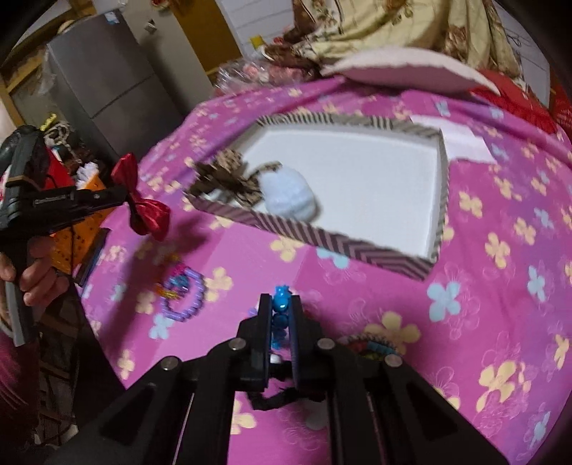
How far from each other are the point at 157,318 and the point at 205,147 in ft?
1.196

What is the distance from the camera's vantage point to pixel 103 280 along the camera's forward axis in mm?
324

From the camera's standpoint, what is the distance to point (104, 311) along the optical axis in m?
0.276

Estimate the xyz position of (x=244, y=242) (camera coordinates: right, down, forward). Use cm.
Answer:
(-3.7, -0.2, 25.6)

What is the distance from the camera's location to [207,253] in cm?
26.7

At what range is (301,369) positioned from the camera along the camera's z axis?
0.068 m

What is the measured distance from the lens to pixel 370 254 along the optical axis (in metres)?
0.172

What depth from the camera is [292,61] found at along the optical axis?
25.43 inches

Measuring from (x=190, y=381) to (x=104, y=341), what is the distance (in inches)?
12.41

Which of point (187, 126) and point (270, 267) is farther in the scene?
point (187, 126)

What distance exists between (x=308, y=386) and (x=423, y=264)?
0.132 metres

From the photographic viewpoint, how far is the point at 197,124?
62.4cm

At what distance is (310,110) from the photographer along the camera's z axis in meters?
0.402

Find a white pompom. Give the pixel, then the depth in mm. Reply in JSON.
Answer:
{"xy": [290, 200], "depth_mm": 215}

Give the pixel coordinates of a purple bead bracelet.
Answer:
(184, 297)

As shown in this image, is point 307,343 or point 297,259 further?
point 297,259

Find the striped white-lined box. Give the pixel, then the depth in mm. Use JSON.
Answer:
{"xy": [358, 179], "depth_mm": 253}

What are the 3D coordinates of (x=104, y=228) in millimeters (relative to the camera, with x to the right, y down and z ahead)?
(-434, -42, 429)

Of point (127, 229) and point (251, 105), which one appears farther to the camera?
point (251, 105)

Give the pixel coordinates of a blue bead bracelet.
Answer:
[281, 311]

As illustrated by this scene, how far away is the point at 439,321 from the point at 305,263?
0.458 feet
